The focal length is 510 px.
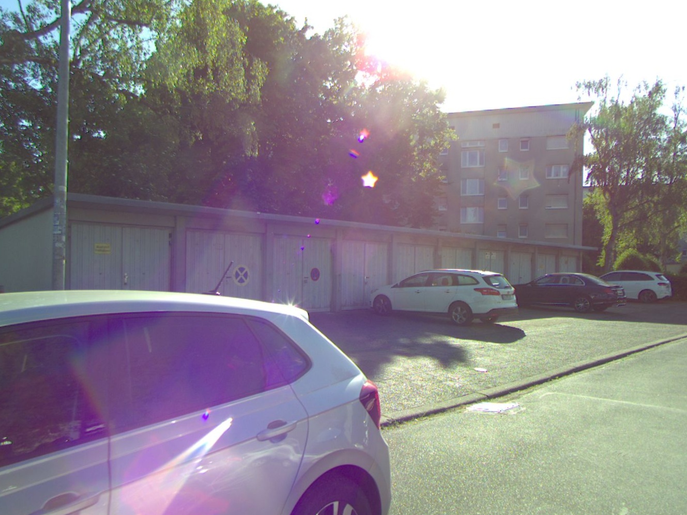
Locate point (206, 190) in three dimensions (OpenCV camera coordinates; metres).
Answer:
(-6.61, -3.12, 24.15)

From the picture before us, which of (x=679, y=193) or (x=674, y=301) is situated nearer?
(x=674, y=301)

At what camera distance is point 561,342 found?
38.2 ft

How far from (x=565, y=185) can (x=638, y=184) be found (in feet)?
61.8

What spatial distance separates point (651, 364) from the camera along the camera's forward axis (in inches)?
363

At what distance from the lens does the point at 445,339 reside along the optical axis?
37.1 feet

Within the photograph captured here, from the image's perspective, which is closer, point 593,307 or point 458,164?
point 593,307

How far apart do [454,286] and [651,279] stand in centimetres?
1703

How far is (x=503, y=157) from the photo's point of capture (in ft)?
168

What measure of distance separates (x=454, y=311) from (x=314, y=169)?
14.4 meters

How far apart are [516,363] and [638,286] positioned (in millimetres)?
21553

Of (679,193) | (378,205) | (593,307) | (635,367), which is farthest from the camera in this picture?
(378,205)

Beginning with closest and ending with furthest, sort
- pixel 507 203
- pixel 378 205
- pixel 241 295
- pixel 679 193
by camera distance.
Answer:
pixel 241 295 < pixel 679 193 < pixel 378 205 < pixel 507 203

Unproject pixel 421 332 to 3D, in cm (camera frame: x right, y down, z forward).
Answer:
(172, 163, 1181)

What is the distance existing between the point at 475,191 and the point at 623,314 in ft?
115

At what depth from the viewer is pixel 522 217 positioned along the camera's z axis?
2001 inches

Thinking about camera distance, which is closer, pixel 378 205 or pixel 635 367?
pixel 635 367

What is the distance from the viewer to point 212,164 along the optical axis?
25.3 m

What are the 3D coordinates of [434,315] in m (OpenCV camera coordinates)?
(2.83, 1.76, 16.64)

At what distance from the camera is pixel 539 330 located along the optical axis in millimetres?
13175

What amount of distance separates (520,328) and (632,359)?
12.1 ft

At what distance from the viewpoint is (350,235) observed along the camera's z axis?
55.4 feet

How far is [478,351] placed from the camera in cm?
995
